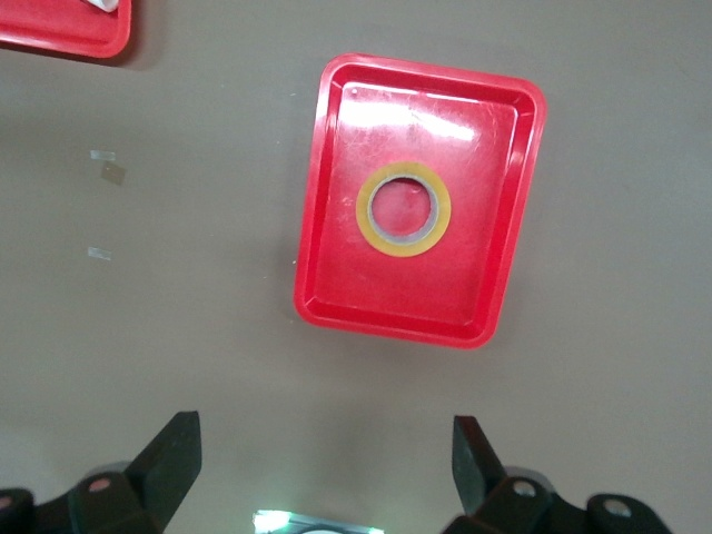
How far do you have to raise or lower the gripper, in its own frame, to point straight at the tray seen at 424,149 in millimetres? Roughly is fine. Just the number. Count up as positive. Answer: +163
Gripper pointing at the tape seen at 408,245 with under 40 mm of offset from its axis? Yes or no? Answer: No
Tell me whether the tray seen at 424,149 sits left of the fingers. Yes or no? Answer: No
